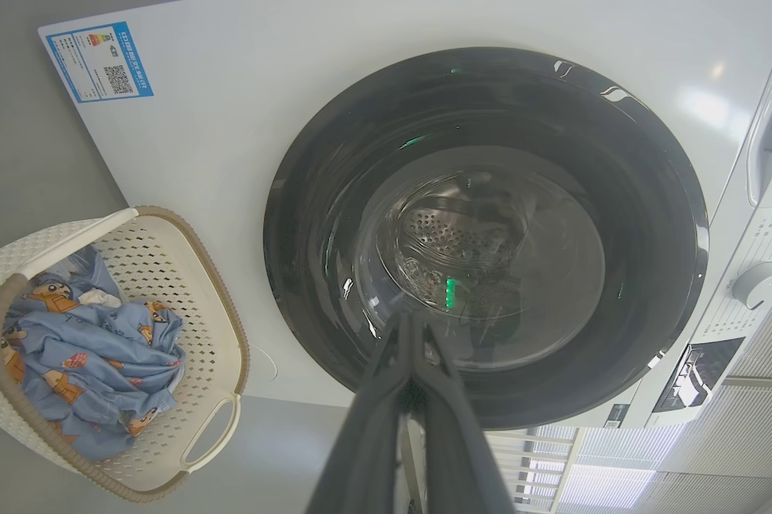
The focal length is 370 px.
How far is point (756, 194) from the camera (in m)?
0.333
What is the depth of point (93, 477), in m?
0.307
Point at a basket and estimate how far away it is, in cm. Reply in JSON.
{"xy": [160, 267], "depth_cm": 43.8}
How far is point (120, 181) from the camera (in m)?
0.429
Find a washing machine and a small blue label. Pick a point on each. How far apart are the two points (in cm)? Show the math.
Washing machine: at (543, 170), depth ≈ 34.6 cm
Small blue label: at (95, 50), depth ≈ 34.4 cm
Gap in the image plane ≈ 45.3 cm
Depth gap = 34.6 − 34.4 = 0.2 cm
Total distance = √(gap in the image plane² + depth gap²) = √(45.3² + 0.2²) = 45.3 cm
